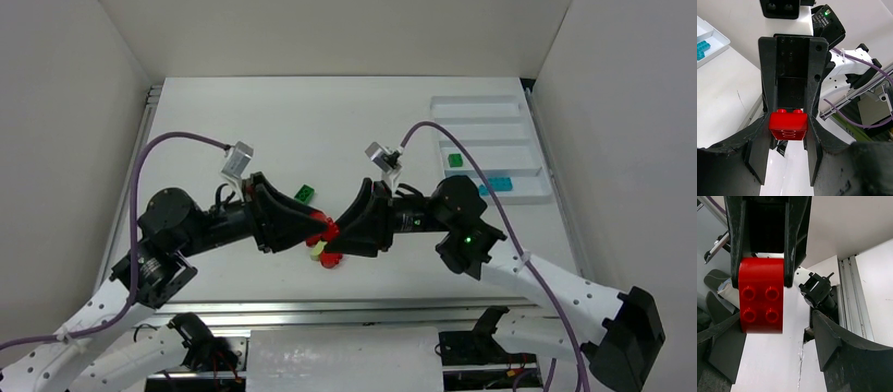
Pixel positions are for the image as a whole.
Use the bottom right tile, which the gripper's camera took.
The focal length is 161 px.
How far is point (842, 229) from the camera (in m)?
0.64
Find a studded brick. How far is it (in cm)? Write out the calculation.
Location: (761, 296)
Edge pixels: (761, 258), (761, 332)
Apparent span = 332 − 258 = 74 px
Real span ≈ 5.5 cm
Depth = focal length × real span / apparent span = 161 × 5.5 / 74 = 12.0 cm
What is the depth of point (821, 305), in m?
0.50
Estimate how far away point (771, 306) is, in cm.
11.3
